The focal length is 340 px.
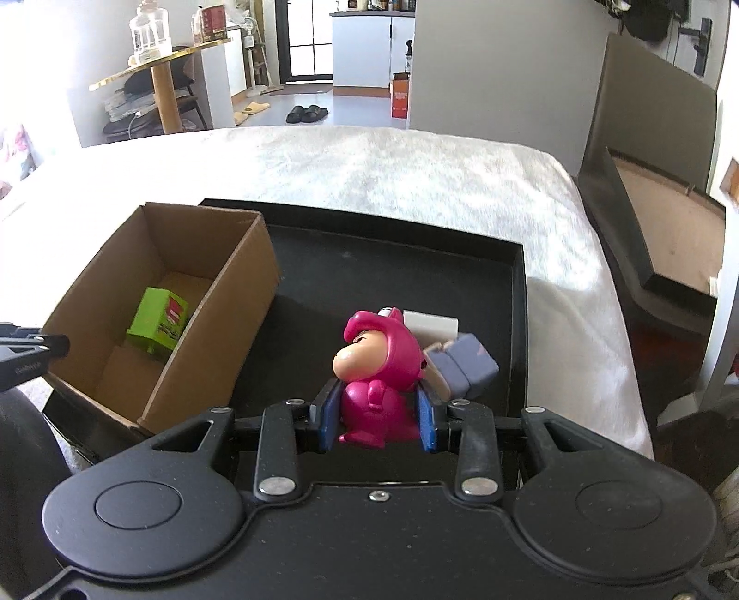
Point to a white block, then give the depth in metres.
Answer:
[432,323], 0.255 metres

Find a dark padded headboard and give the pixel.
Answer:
(655, 115)

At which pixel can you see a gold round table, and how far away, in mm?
(159, 63), 618 mm

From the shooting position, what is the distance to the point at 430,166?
51.8 centimetres

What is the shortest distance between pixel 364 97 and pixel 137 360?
8.298 ft

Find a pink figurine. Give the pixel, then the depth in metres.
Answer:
(377, 369), 0.120 metres

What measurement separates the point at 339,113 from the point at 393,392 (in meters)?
2.257

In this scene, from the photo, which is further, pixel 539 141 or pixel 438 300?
pixel 539 141

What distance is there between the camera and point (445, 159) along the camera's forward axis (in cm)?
53.4

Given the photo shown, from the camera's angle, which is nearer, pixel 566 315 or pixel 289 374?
pixel 289 374

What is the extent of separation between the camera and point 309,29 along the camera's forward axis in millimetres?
2211

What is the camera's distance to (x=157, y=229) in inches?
11.11

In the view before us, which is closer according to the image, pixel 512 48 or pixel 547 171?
pixel 547 171

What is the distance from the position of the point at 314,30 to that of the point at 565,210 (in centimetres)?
295.9

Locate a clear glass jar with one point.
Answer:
(148, 33)

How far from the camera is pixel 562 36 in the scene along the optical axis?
0.907 metres

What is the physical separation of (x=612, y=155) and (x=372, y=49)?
2.204m

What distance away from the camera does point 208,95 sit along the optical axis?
1.354m

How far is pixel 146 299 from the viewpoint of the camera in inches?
9.53

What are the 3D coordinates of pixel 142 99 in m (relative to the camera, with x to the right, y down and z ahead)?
(-1.106, -0.952, 1.106)

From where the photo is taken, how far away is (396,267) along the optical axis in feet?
1.115

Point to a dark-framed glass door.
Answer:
[306,39]

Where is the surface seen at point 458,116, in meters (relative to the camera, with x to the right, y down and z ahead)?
(0.346, -0.816, 1.315)
